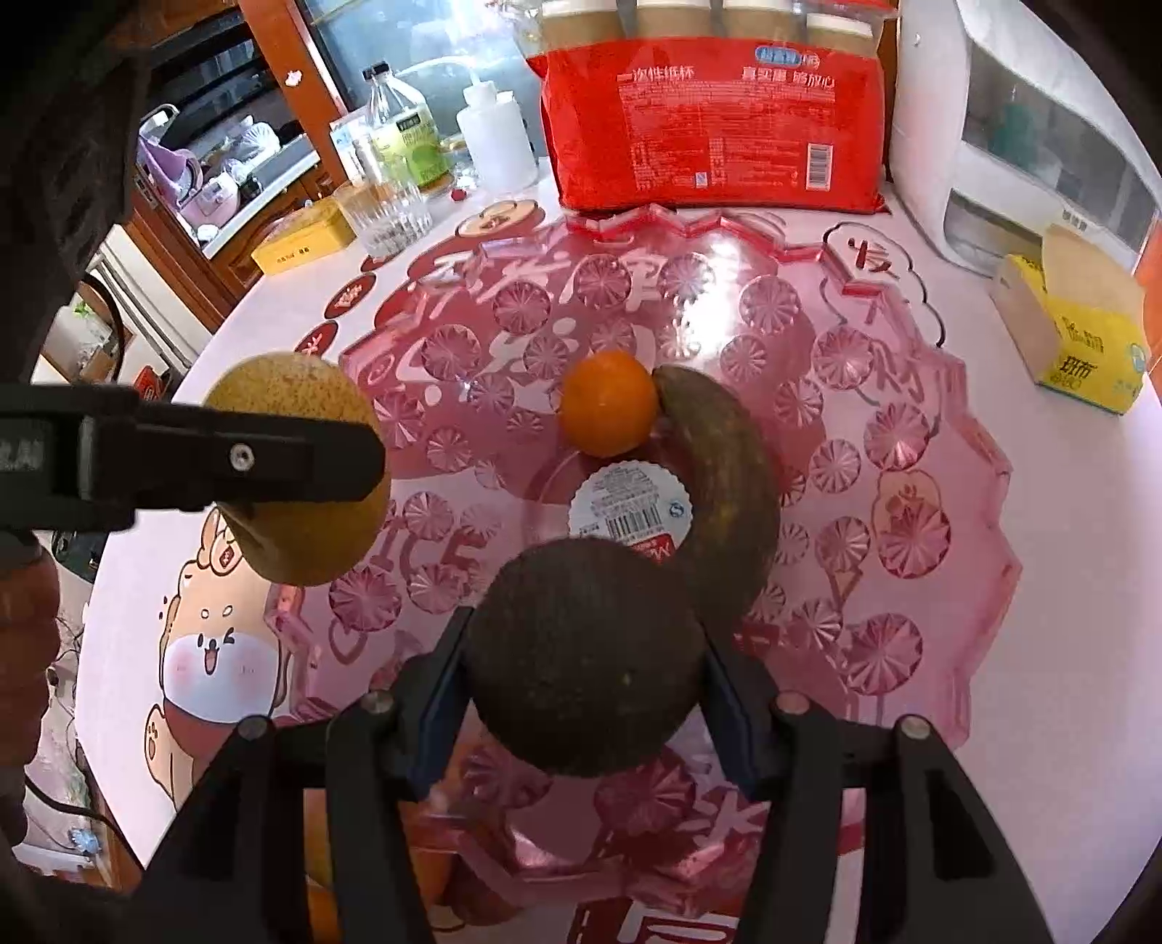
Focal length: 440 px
Suppose a depth sensor read the tangerine at pixel <607, 411> as exactly as far away as the dark avocado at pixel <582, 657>, and the reading for the dark avocado was accurate. Was the reading for the tangerine at pixel <607, 411> too high or too low?
Answer:
too low
If they were matching objects, which would take up fewer pixels in this wrist-camera shot, the tangerine at pixel <607, 411> or the dark avocado?
Answer:
the tangerine
